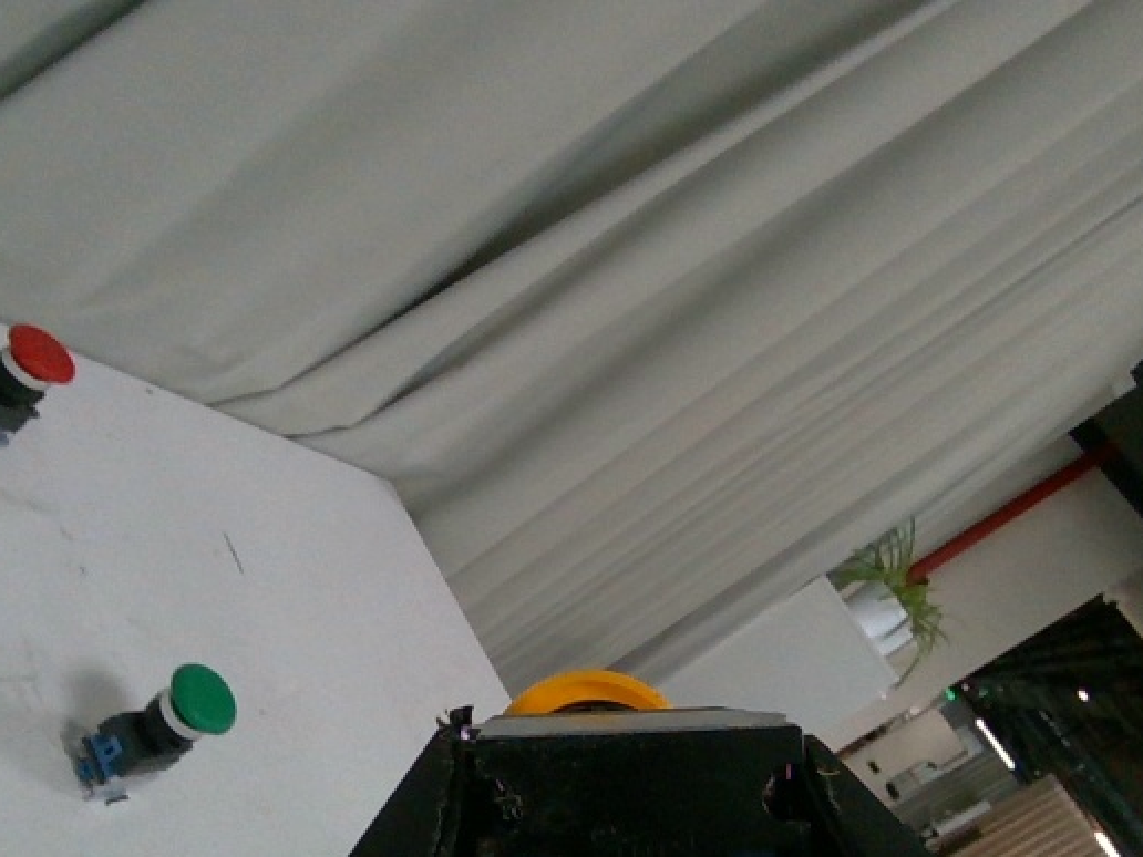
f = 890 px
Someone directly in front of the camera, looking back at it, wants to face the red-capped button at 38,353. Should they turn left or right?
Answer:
right
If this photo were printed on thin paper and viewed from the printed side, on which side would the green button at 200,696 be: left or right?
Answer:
left
